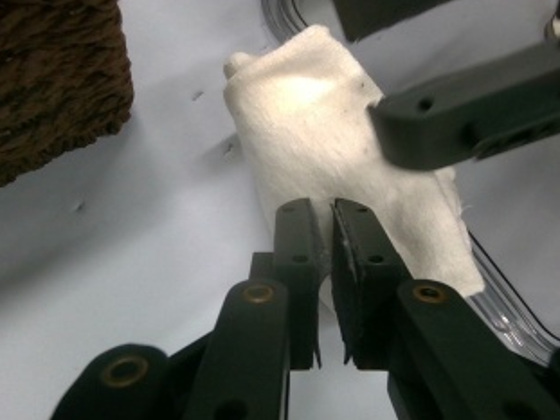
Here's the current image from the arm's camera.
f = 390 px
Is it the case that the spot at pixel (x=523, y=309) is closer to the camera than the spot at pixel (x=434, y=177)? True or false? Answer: False
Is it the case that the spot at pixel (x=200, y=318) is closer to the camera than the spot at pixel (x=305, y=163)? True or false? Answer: False
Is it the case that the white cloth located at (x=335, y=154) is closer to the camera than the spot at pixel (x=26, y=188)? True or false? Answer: True
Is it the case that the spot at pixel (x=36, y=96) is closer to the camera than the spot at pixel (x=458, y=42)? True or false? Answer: True
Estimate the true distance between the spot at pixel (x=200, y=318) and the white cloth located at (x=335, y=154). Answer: Roughly 2.5 inches
